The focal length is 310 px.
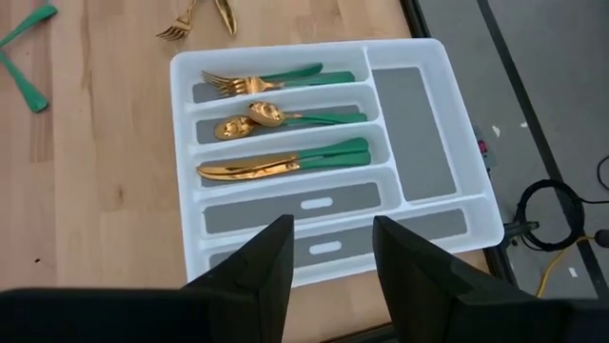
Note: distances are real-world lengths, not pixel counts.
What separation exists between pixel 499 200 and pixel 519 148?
31.2cm

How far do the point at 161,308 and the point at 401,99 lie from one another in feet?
1.57

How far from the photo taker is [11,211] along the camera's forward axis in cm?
35.4

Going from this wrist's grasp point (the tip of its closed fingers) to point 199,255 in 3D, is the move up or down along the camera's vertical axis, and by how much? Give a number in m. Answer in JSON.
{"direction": "down", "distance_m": 0.077}

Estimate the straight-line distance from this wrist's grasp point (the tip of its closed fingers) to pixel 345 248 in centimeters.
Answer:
29.9

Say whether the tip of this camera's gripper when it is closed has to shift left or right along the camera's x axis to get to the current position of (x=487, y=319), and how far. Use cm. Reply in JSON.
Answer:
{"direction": "right", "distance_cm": 1.9}

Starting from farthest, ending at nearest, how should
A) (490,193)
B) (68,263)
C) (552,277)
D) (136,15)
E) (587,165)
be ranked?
(587,165) → (552,277) → (136,15) → (490,193) → (68,263)

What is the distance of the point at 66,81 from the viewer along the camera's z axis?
0.40 metres

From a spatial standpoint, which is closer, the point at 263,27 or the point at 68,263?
the point at 68,263

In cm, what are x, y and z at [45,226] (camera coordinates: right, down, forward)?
(-30.4, 6.2, 35.5)

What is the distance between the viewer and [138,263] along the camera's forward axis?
36.0 centimetres

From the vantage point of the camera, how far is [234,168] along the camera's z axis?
1.303 ft

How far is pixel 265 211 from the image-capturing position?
393 mm

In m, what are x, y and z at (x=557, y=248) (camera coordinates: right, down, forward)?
(0.981, 0.293, 1.192)

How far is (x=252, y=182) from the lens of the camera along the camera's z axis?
0.40 meters

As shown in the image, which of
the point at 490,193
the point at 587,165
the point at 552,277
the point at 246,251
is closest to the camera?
the point at 246,251

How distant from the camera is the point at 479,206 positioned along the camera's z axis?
40.5 centimetres

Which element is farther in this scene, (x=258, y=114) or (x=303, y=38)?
(x=303, y=38)

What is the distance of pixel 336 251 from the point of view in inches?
15.46

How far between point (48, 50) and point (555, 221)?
1.81m

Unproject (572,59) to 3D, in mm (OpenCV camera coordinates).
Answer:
(1512, -644, 1734)

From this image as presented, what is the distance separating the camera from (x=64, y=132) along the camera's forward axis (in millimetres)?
385

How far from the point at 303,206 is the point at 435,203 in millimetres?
175

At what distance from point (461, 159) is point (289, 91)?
259 mm

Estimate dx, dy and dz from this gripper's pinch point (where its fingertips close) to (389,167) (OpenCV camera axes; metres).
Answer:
(0.096, -0.026, 0.282)

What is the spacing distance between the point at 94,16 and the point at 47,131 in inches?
7.06

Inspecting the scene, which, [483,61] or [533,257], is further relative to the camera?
[483,61]
